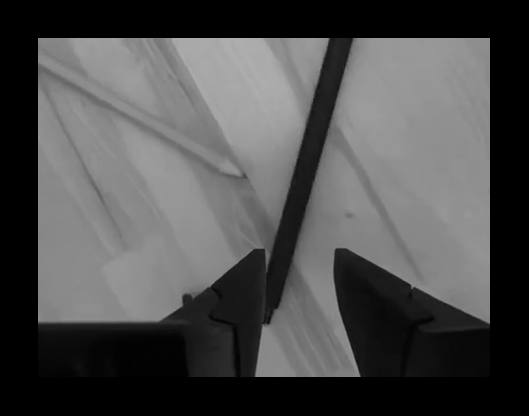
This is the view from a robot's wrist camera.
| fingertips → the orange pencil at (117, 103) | 4.6 inches |
